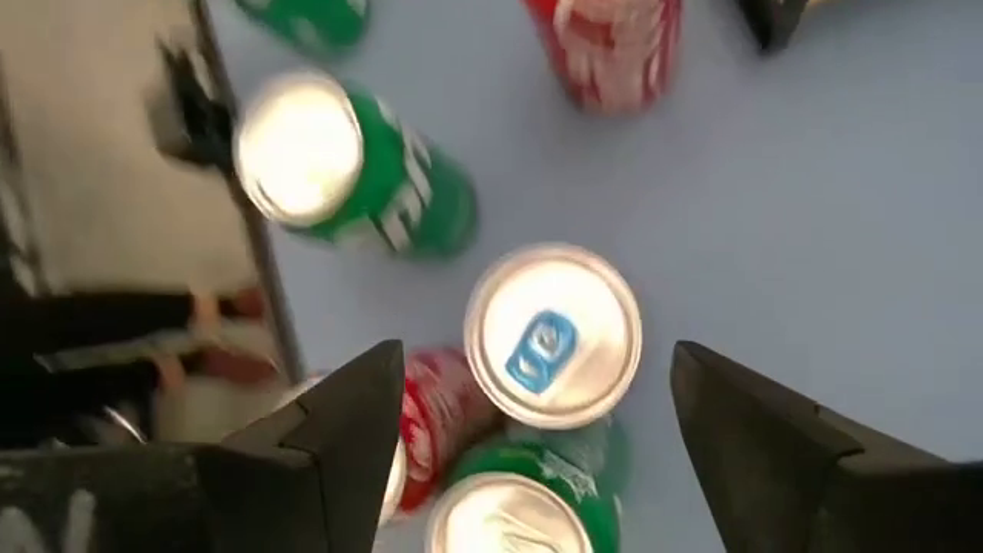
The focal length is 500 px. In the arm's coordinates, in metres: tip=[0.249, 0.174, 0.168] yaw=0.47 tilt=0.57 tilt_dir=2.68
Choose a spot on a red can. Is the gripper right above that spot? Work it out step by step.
Red can: pixel (438, 415)
Going straight down, the gripper lands at: (577, 354)
Error right in the image: about -0.062 m
Error up in the image: about -0.027 m
Image right, in the arm's axes = (cos(yaw), sin(yaw)) = (cos(0.47), sin(0.47)) = (0.892, 0.453)
Image up, in the arm's axes = (-sin(yaw), cos(yaw)) = (-0.453, 0.892)
Move = error right * image right + error up * image up = -0.062 * (0.892, 0.453) + (-0.027) * (-0.453, 0.892) = (-0.043, -0.052) m
New position = tip + move = (0.249, 0.174) + (-0.043, -0.052) = (0.206, 0.122) m
Distance to move = sqrt((-0.043)^2 + (-0.052)^2) = 0.067 m
Lined up (within 0.02 m)? 0.067 >= 0.02, so no
